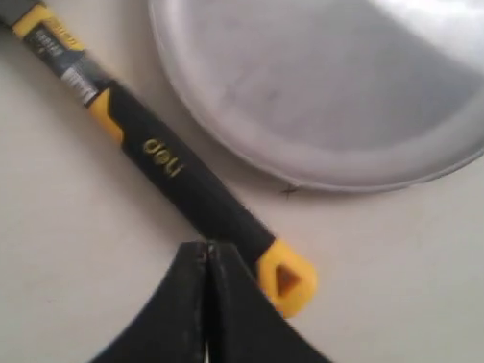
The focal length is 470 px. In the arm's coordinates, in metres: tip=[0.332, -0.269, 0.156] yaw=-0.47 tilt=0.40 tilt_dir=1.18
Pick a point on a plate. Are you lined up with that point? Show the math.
Plate: pixel (331, 58)
Going straight down, the gripper lands at: (215, 218)
Offset right in the picture ≈ 0.071 m
Offset up in the picture ≈ 0.098 m
Picture right, in the arm's axes = (cos(yaw), sin(yaw)) = (cos(-0.47), sin(-0.47)) = (0.892, -0.453)
Picture up, in the arm's axes = (-sin(yaw), cos(yaw)) = (0.453, 0.892)
Move = offset right × picture right + offset up × picture up = 0.071 × (0.892, -0.453) + 0.098 × (0.453, 0.892) = (0.108, 0.055) m
New position = tip + move = (0.332, -0.269) + (0.108, 0.055) = (0.440, -0.214) m
Distance to move = √(0.108² + 0.055²) = 0.121 m
Lined up (within 0.02 m)? 0.121 ≥ 0.02, so no
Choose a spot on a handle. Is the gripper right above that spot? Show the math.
Handle: pixel (140, 139)
Going straight down, the gripper lands at: (215, 218)
Offset right in the picture ≈ -0.044 m
Offset up in the picture ≈ 0.045 m
Picture right, in the arm's axes = (cos(yaw), sin(yaw)) = (cos(-0.47), sin(-0.47)) = (0.892, -0.453)
Picture up, in the arm's axes = (-sin(yaw), cos(yaw)) = (0.453, 0.892)
Move = offset right × picture right + offset up × picture up = -0.044 × (0.892, -0.453) + 0.045 × (0.453, 0.892) = (-0.019, 0.060) m
New position = tip + move = (0.332, -0.269) + (-0.019, 0.060) = (0.313, -0.209) m
Distance to move = √((-0.019)² + 0.060²) = 0.063 m
Lined up (within 0.02 m)? 0.063 ≥ 0.02, so no
